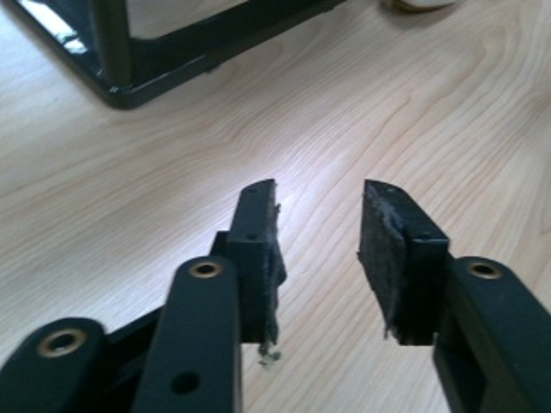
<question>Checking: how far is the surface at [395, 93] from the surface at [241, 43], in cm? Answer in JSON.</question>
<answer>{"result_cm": 12}</answer>
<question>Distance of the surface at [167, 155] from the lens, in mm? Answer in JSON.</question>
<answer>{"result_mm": 203}</answer>
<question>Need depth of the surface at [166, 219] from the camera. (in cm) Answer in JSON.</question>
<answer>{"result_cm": 19}</answer>
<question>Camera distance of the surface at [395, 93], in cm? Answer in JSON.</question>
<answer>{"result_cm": 28}</answer>
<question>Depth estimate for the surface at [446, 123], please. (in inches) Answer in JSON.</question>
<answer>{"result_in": 11}</answer>
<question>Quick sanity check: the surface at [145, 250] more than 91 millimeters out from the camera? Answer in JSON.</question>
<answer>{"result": true}</answer>
